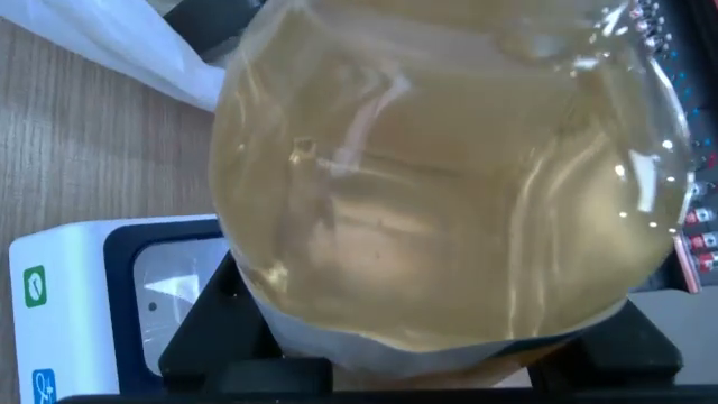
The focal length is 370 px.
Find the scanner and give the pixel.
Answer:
(123, 303)

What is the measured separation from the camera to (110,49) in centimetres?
22.4

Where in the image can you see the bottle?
(450, 192)

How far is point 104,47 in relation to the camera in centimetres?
22.3

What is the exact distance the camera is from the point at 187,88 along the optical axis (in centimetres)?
26.1

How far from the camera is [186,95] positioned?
26.8 cm

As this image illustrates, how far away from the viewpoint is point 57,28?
0.686ft
